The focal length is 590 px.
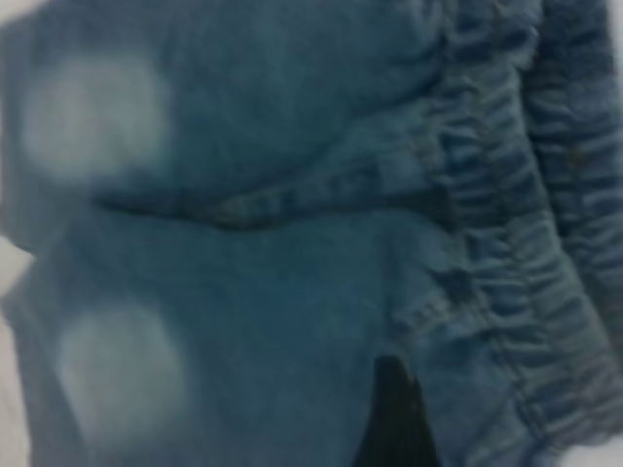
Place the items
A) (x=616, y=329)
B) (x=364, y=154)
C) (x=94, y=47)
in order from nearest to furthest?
1. (x=616, y=329)
2. (x=364, y=154)
3. (x=94, y=47)

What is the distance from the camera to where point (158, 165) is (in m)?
0.385

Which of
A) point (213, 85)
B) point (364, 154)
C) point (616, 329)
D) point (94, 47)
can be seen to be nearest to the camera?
point (616, 329)

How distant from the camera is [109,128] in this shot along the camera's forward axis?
16.73 inches

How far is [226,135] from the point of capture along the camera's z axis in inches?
13.74

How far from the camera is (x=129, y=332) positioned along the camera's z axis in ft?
1.296

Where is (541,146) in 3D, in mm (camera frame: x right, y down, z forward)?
(93, -37, 237)

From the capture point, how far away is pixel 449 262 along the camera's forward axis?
0.795 feet

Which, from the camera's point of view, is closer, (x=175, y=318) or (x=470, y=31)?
(x=470, y=31)

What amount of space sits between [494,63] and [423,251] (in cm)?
8.2

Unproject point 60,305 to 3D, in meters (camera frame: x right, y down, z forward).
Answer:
(-0.184, 0.050, 0.447)

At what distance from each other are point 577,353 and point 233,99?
0.741 feet

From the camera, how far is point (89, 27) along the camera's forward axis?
0.436 m

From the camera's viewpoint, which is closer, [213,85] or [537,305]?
[537,305]

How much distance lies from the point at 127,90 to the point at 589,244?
31.4cm

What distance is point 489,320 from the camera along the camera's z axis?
239 millimetres

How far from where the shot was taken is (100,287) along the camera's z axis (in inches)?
15.88

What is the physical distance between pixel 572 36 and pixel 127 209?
27.9cm

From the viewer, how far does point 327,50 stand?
11.96 inches

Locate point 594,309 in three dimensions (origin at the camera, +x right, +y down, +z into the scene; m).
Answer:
(0.107, 0.026, 0.223)

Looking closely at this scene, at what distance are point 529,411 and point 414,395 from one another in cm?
15.5

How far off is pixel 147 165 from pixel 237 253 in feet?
0.345

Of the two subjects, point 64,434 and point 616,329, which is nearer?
point 616,329
